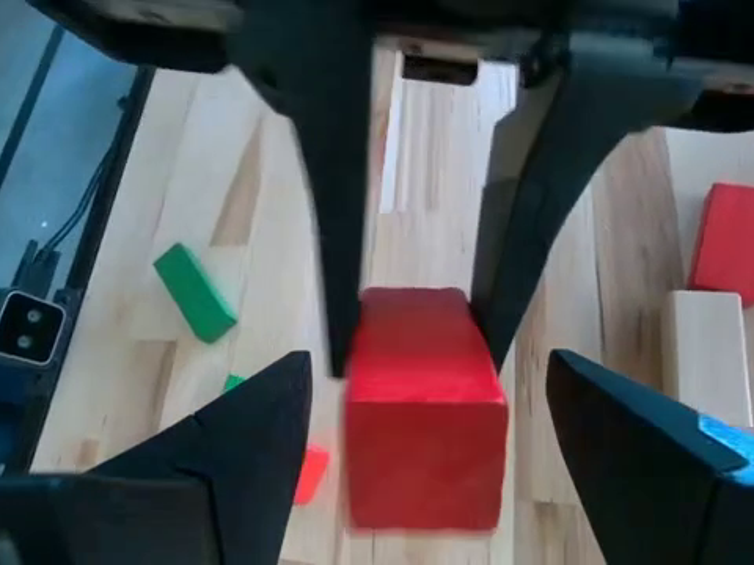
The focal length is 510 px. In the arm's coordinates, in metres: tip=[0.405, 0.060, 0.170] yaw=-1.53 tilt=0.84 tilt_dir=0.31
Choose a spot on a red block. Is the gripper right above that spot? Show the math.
Red block: at (428, 415)
Where the gripper would land: (436, 370)
Offset right in the image ≈ 0.002 m
Offset up in the image ≈ -0.012 m
Image right, in the arm's axes = (cos(yaw), sin(yaw)) = (cos(-1.53), sin(-1.53)) = (0.041, -0.999)
Image up, in the arm's axes = (-sin(yaw), cos(yaw)) = (0.999, 0.041)
Move = offset right × image right + offset up × image up = 0.002 × (0.041, -0.999) + (-0.012) × (0.999, 0.041) = (-0.012, -0.002) m
New position = tip + move = (0.405, 0.060) + (-0.012, -0.002) = (0.393, 0.058) m
Length of the move = √((-0.012)² + (-0.002)²) = 0.012 m
Lined up (within 0.02 m)? 0.012 < 0.02, so yes
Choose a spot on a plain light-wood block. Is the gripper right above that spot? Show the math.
Plain light-wood block: at (707, 382)
Where the gripper would land: (436, 370)
Offset right in the image ≈ 0.093 m
Offset up in the image ≈ 0.027 m (measured parallel to the ground, though from here the point appears below the landing spot)
Image right, in the arm's axes = (cos(yaw), sin(yaw)) = (cos(-1.53), sin(-1.53)) = (0.041, -0.999)
Image up, in the arm's axes = (-sin(yaw), cos(yaw)) = (0.999, 0.041)
Move = offset right × image right + offset up × image up = 0.093 × (0.041, -0.999) + 0.027 × (0.999, 0.041) = (0.031, -0.092) m
New position = tip + move = (0.405, 0.060) + (0.031, -0.092) = (0.436, -0.032) m
Length of the move = √(0.031² + (-0.092)²) = 0.097 m
Lined up (within 0.02 m)? 0.097 ≥ 0.02, so no
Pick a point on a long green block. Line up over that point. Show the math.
Long green block: at (208, 313)
Where the gripper would land: (436, 370)
Offset right in the image ≈ -0.177 m
Offset up in the image ≈ 0.092 m
Image right, in the arm's axes = (cos(yaw), sin(yaw)) = (cos(-1.53), sin(-1.53)) = (0.041, -0.999)
Image up, in the arm's axes = (-sin(yaw), cos(yaw)) = (0.999, 0.041)
Move = offset right × image right + offset up × image up = -0.177 × (0.041, -0.999) + 0.092 × (0.999, 0.041) = (0.085, 0.181) m
New position = tip + move = (0.405, 0.060) + (0.085, 0.181) = (0.490, 0.241) m
Length of the move = √(0.085² + 0.181²) = 0.200 m
Already lined up (within 0.02 m)? 0.200 ≥ 0.02, so no
